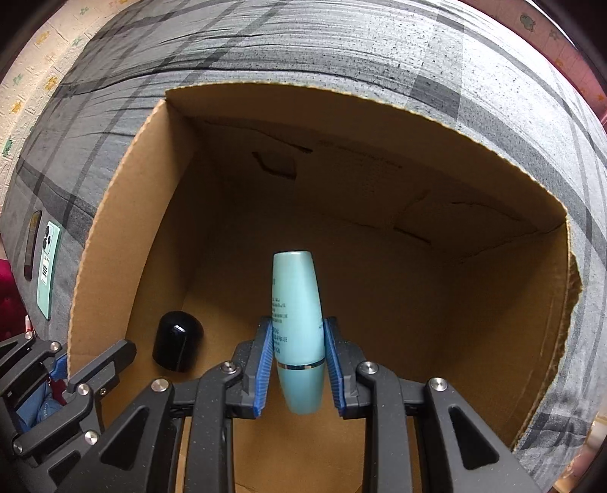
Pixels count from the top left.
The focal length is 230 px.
the black cap seen at (176,339) distance from lens	144 mm
the teal bottle seen at (296,322) distance from viewpoint	103 mm
farther item, the open cardboard box seen at (114,235) vs pixel (169,261)	pixel (169,261)
3D distance between the teal bottle seen at (296,322) and the open cardboard box seen at (114,235)	101 mm
pixel (445,344)/pixel (439,181) closer to camera	pixel (439,181)
